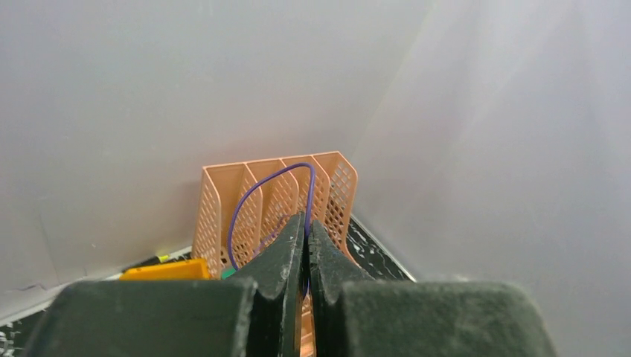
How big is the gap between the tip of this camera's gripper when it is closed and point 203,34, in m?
0.433

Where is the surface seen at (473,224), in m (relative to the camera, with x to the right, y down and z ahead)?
(0.407, 0.106, 0.793)

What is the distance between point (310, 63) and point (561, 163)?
1.787ft

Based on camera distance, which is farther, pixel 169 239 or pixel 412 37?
pixel 412 37

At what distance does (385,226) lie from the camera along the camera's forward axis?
3.274ft

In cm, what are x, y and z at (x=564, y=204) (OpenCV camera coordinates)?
(52.2, 4.8, 65.1)

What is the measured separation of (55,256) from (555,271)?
3.243ft

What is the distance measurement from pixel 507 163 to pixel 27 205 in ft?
2.937

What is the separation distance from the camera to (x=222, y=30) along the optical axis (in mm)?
492

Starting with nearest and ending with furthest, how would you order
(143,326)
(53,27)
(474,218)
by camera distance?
(143,326)
(53,27)
(474,218)

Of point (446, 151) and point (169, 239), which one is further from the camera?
point (446, 151)

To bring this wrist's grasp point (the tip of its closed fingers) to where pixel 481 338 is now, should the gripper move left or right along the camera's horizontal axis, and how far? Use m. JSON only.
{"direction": "right", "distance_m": 0.018}

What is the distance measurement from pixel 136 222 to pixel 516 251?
2.716 ft

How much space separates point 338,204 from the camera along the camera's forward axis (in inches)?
31.19

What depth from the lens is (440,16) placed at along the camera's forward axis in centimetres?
74.9

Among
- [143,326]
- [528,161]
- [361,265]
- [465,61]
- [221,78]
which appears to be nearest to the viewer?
[143,326]

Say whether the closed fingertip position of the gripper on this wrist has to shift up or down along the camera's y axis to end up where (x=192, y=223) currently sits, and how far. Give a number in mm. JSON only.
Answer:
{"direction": "down", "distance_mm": 79}

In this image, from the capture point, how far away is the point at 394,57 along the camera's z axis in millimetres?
821

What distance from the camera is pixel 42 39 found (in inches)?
14.27

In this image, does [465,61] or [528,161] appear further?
[465,61]

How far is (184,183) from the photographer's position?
2.109 feet

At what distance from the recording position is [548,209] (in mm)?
672

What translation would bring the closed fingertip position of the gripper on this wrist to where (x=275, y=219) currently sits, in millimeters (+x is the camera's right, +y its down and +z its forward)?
(-76, 71, 599)

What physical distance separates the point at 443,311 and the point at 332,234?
0.804m

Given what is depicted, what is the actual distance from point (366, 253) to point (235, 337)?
3.064 ft

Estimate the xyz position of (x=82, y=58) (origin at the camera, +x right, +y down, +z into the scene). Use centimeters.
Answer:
(-28.5, -15.4, 39.8)

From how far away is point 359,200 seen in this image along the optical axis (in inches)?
41.44
